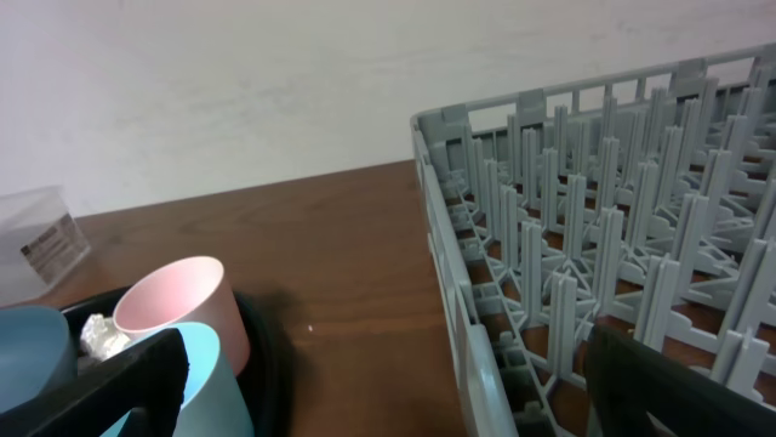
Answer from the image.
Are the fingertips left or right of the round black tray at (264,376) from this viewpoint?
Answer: right
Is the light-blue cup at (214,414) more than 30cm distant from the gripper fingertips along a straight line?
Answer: no
